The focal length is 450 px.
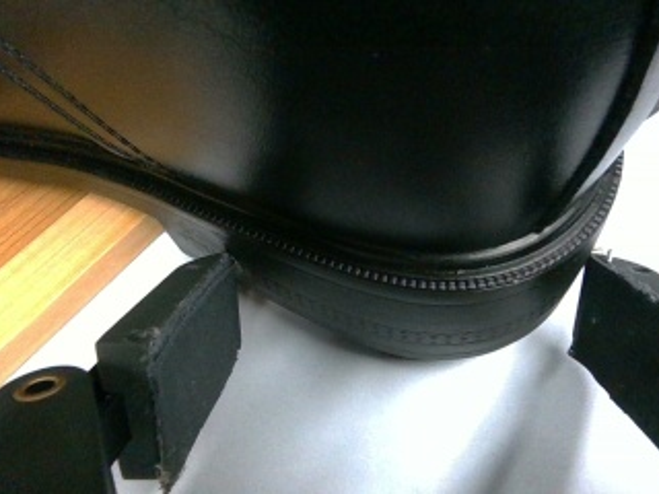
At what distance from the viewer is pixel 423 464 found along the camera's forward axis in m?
0.100

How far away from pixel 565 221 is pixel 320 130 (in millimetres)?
43

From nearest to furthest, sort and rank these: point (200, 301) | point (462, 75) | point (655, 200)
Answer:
point (462, 75) → point (200, 301) → point (655, 200)

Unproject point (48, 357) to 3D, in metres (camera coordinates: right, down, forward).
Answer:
(-0.072, 0.028, 0.120)

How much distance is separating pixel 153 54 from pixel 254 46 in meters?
0.018

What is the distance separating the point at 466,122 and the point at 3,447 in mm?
68

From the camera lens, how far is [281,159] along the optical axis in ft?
0.220

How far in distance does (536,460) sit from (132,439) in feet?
0.274

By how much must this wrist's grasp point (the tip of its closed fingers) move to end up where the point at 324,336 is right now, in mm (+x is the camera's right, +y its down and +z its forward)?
(-21, 16, 4)

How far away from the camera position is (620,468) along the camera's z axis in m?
0.094

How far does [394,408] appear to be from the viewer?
0.106 m

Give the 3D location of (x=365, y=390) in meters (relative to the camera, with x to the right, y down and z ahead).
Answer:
(0.009, 0.035, 0.109)

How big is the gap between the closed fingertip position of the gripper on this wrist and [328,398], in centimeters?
3.5

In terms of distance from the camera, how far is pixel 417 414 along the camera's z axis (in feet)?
0.343

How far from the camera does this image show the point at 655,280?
70mm

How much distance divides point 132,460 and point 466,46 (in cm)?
7.3

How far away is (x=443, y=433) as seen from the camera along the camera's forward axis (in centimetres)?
10.2

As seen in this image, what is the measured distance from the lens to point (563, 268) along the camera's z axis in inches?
2.91

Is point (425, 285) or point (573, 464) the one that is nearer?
point (425, 285)

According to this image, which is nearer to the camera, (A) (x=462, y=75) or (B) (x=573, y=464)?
(A) (x=462, y=75)

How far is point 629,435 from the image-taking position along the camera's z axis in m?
0.096

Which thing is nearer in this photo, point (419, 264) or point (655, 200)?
point (419, 264)

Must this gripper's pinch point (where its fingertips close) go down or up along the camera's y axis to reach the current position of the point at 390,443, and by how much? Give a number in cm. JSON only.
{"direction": "down", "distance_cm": 3.8}

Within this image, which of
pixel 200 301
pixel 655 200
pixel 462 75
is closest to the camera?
pixel 462 75

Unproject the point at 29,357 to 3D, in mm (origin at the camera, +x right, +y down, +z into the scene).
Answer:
(-76, 28, 120)

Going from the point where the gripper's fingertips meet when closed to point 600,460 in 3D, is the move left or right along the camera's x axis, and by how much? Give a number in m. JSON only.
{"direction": "right", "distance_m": 0.041}

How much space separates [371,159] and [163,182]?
0.045m
